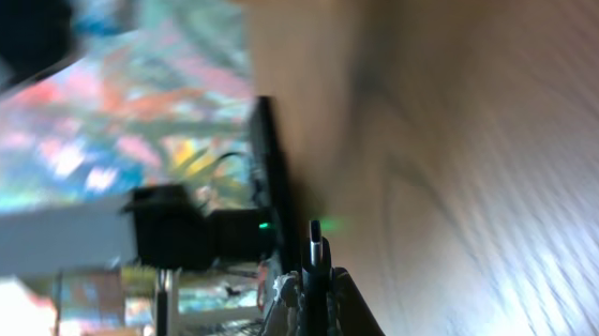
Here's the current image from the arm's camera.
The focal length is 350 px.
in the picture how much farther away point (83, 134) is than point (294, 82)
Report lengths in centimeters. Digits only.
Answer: 60.9
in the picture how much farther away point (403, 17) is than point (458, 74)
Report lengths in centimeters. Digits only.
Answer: 4.8
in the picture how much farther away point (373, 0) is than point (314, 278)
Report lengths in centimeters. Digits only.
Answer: 20.5
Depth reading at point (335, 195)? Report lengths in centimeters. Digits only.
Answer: 32.7
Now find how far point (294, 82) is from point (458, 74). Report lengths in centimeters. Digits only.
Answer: 25.3
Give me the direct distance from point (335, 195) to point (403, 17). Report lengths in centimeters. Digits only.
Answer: 16.0
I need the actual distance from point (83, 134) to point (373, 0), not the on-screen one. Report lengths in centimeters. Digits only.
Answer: 103.2
